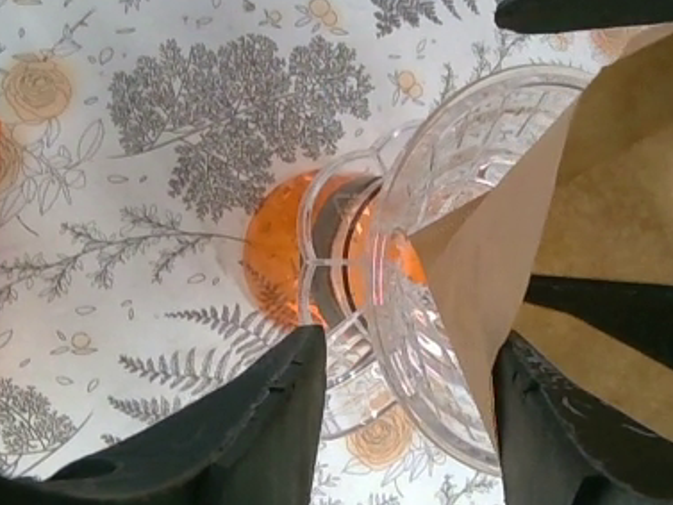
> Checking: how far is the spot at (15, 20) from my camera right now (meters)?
0.323 meters
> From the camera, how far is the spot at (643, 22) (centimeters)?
18.8 centimeters
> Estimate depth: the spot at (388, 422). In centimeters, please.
38.4 centimeters
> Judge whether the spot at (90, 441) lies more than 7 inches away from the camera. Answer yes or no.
Yes
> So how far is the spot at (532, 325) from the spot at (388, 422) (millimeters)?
224 millimeters
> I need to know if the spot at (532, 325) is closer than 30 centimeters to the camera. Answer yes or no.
Yes
